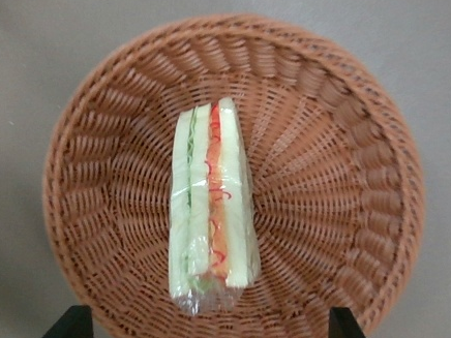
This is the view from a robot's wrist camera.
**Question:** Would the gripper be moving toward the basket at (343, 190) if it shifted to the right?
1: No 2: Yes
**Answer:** 2: Yes

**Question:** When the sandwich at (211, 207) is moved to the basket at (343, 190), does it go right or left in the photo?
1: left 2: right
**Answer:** 2: right

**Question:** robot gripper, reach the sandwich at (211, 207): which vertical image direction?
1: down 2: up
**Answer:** 2: up

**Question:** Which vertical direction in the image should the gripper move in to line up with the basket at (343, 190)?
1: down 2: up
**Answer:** 2: up

